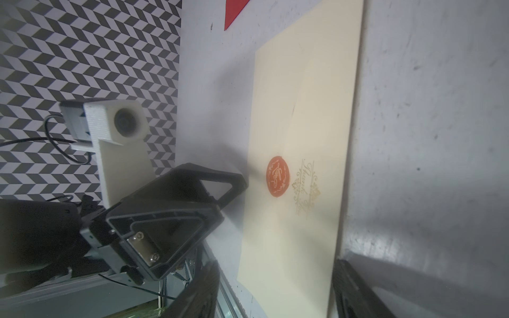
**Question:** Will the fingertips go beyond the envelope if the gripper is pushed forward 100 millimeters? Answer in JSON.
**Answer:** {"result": true}

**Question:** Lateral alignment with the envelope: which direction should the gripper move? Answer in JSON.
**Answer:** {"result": "right"}

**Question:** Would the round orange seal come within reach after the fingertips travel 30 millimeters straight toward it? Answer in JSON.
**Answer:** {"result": false}

